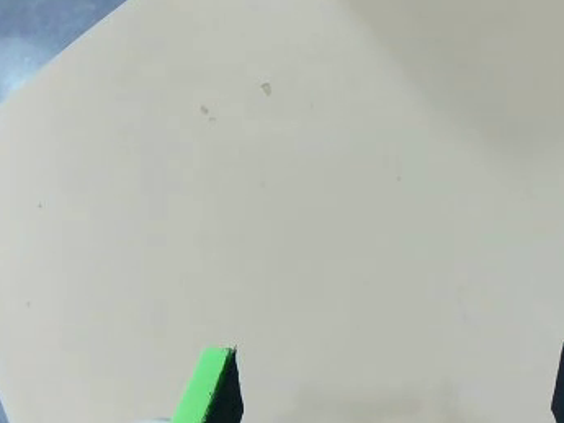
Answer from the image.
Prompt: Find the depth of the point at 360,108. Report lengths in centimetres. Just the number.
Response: 46.2

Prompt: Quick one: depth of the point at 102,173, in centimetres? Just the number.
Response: 52.9

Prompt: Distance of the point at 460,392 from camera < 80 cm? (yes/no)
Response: yes

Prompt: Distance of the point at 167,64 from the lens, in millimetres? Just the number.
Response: 533

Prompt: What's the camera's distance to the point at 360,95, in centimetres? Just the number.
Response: 46.5

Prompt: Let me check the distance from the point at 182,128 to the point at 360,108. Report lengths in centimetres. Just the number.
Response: 15.8

